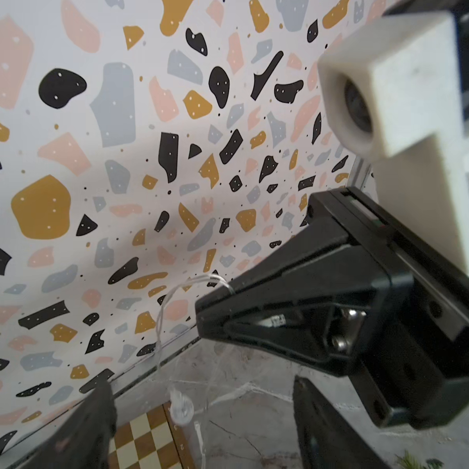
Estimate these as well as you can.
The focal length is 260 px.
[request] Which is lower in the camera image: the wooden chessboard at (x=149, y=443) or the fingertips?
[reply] the wooden chessboard at (x=149, y=443)
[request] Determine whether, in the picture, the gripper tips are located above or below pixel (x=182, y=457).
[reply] above
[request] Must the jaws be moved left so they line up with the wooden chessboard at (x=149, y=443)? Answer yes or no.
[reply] yes
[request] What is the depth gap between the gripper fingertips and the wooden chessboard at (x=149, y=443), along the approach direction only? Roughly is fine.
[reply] approximately 15 cm
